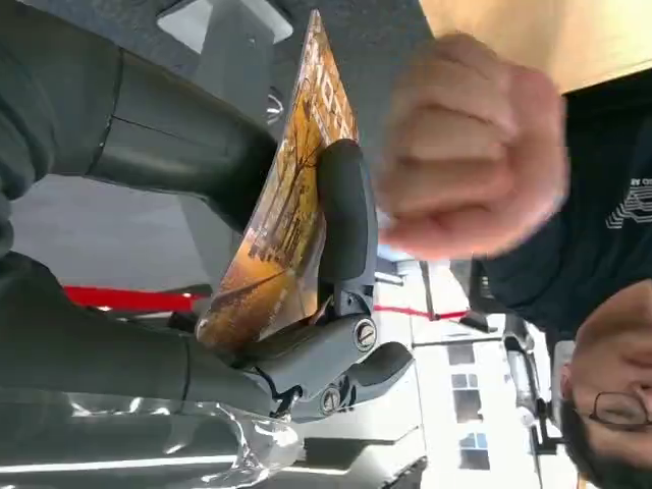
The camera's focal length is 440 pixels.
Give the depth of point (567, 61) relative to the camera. 16.9 in
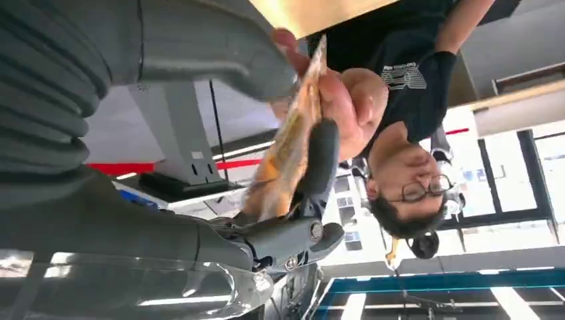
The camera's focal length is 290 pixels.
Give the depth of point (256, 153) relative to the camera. 216.6 in
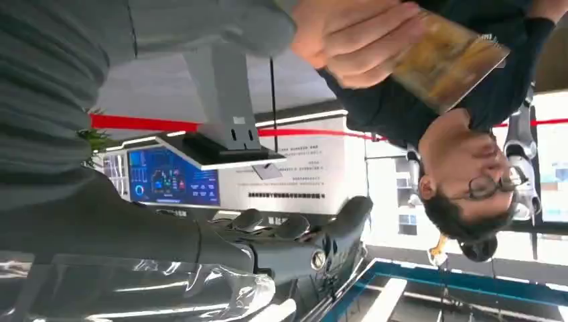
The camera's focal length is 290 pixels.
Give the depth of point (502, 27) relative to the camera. 26.4 in
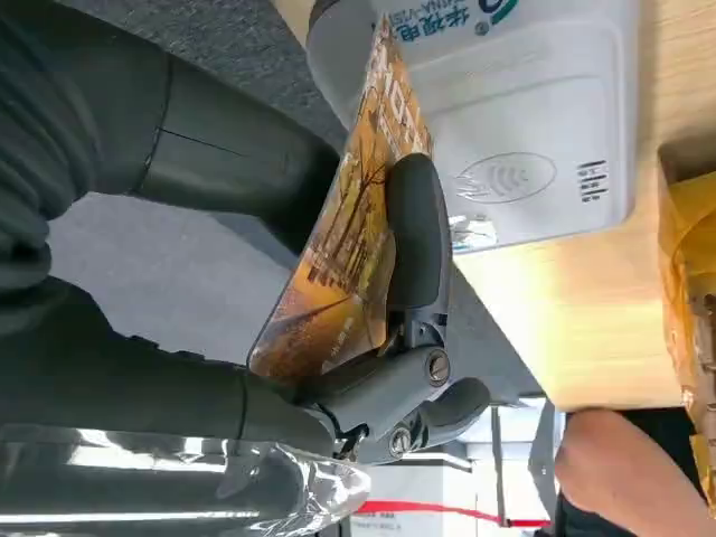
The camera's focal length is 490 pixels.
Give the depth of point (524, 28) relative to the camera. 5.0 in
